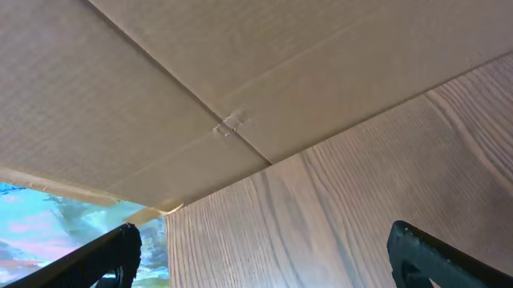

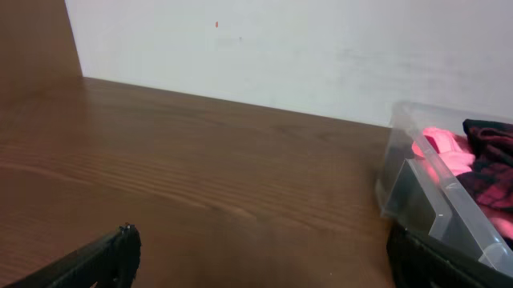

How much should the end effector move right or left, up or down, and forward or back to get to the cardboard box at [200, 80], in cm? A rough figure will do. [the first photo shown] left by 6 centimetres, up by 2 centimetres, forward by 19 centimetres
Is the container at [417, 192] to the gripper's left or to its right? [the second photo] right
